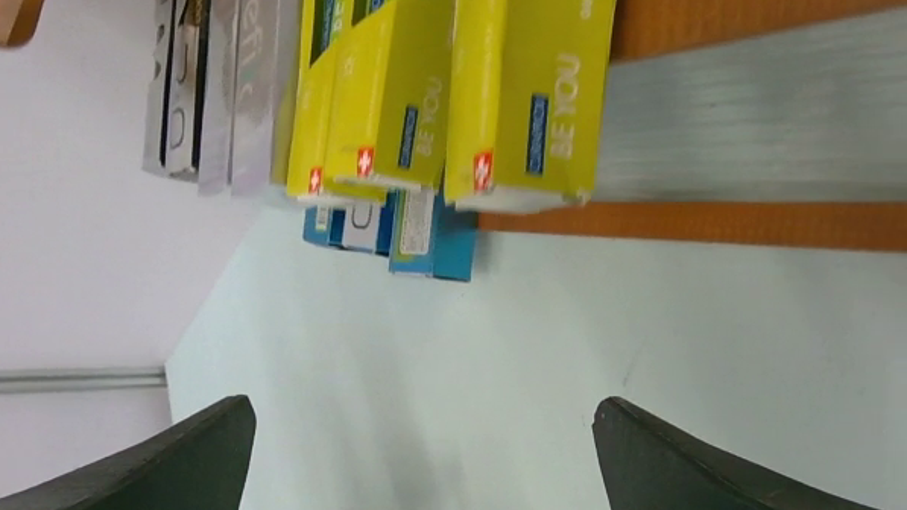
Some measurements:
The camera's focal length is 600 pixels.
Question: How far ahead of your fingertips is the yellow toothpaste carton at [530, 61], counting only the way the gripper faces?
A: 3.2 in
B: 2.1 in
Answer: A

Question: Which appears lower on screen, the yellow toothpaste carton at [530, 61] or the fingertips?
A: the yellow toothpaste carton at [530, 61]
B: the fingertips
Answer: B

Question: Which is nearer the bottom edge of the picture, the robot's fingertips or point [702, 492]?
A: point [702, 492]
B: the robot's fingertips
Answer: A

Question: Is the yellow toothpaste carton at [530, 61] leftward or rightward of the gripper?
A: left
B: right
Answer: B

